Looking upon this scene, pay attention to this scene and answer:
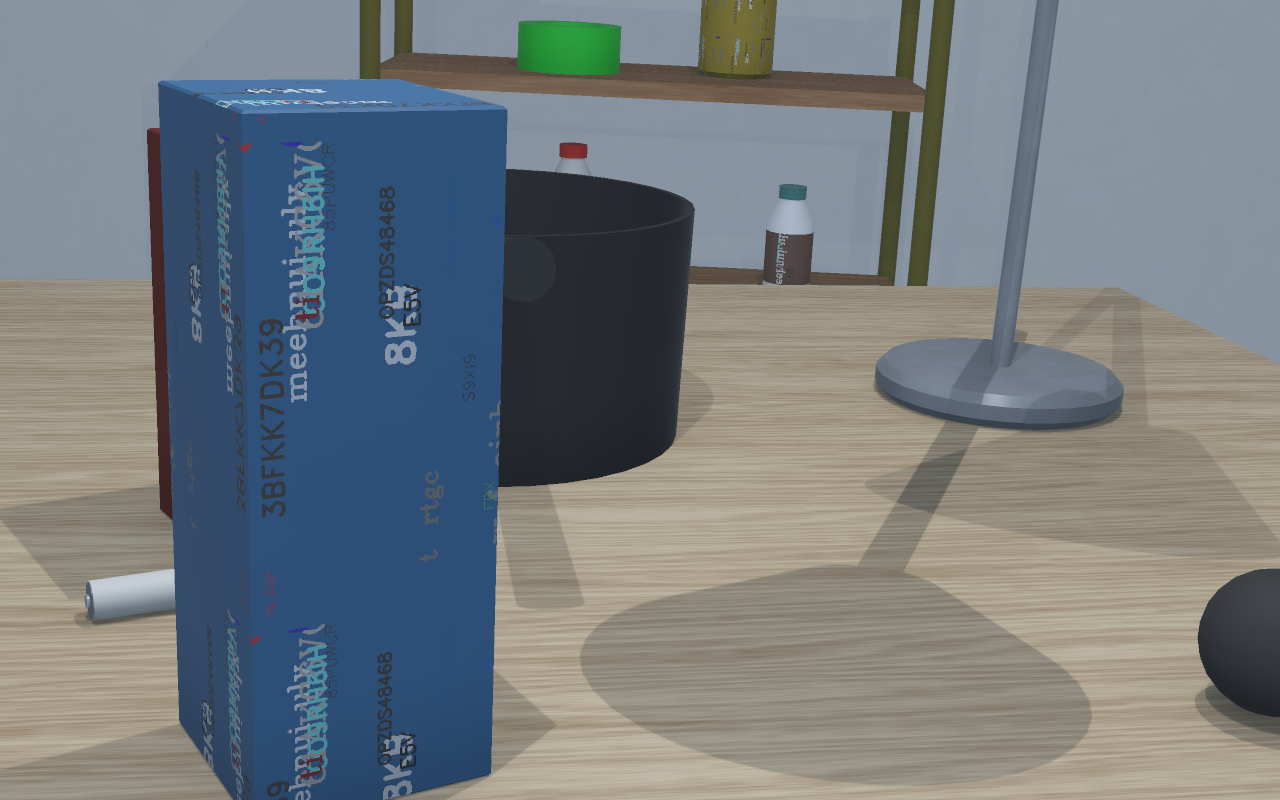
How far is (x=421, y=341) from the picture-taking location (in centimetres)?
44.2

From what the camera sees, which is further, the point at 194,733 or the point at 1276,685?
the point at 1276,685

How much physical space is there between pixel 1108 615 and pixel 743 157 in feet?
8.744

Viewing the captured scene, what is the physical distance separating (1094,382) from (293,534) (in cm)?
57.6

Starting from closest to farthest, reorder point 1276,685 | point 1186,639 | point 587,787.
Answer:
point 587,787 < point 1276,685 < point 1186,639

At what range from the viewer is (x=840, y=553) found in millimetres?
682

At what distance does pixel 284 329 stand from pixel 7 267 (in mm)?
3141

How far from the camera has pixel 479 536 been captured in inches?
18.40

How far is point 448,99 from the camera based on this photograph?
0.446 m

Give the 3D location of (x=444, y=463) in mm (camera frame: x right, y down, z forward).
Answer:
(-54, 18, 455)

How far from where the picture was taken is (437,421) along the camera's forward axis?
0.451 meters

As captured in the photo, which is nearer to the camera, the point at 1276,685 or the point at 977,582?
the point at 1276,685

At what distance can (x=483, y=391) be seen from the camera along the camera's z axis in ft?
1.495

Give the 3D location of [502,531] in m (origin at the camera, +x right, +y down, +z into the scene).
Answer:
(-0.057, 0.055, 0.688)

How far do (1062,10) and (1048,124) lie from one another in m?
0.217

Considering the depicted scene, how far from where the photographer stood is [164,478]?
2.239 feet

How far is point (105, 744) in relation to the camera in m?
0.499
